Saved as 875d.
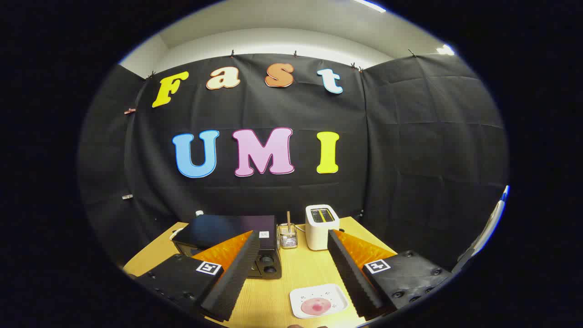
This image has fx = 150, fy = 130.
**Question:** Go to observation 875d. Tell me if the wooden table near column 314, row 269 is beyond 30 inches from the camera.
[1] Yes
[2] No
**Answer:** 2

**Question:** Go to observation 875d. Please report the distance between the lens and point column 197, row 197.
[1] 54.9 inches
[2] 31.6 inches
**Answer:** 2

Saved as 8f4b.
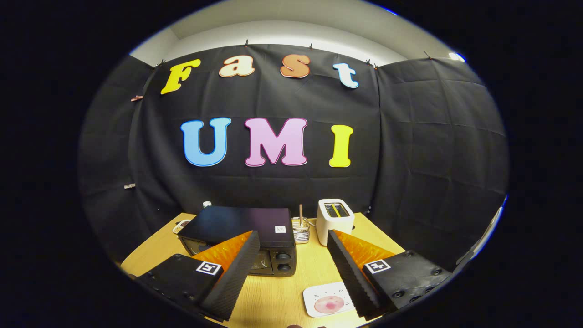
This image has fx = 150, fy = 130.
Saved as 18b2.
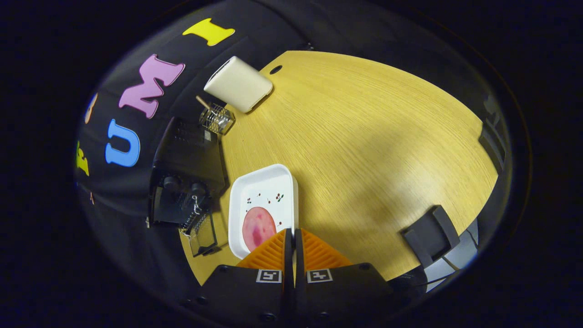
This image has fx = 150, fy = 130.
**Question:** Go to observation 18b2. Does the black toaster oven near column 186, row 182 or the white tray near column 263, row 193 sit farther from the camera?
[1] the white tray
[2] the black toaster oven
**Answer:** 2

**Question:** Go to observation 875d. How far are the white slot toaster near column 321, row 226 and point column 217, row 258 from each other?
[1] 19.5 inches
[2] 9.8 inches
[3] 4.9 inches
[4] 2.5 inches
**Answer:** 1

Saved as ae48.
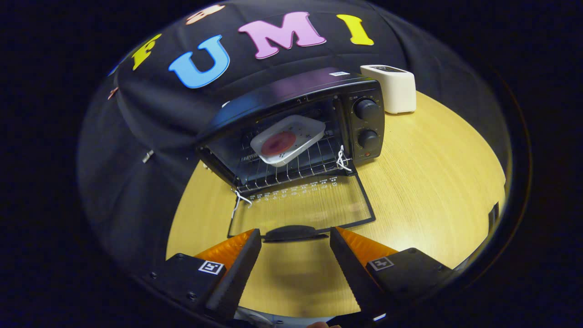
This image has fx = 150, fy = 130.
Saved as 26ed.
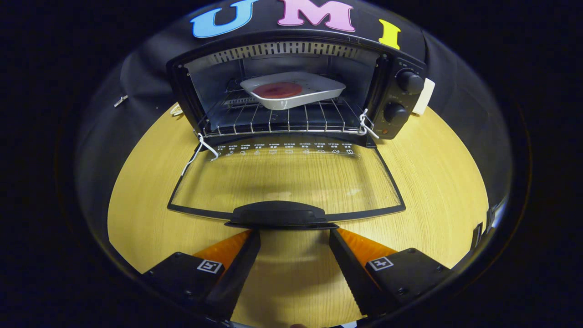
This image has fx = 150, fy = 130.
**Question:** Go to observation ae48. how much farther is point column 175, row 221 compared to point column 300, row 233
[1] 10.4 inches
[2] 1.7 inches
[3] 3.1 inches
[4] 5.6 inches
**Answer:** 4

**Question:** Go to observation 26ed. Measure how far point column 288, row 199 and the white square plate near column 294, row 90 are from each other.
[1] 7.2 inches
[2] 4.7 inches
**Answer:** 1

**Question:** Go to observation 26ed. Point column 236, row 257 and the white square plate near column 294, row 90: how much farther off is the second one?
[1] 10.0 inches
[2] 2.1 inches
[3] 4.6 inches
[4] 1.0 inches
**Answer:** 3

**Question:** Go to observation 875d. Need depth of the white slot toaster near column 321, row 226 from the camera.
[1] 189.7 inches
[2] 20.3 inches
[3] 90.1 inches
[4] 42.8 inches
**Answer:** 2

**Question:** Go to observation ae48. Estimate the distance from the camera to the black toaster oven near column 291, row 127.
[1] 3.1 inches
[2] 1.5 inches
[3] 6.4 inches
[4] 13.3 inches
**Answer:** 4

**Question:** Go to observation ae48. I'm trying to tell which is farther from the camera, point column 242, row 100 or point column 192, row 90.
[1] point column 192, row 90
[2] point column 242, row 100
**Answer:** 1

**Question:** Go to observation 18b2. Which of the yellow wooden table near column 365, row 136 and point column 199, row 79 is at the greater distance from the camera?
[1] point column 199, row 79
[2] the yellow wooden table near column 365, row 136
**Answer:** 1

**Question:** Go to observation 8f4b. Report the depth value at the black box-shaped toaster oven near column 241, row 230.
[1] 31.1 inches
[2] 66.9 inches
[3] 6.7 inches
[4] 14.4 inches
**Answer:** 4

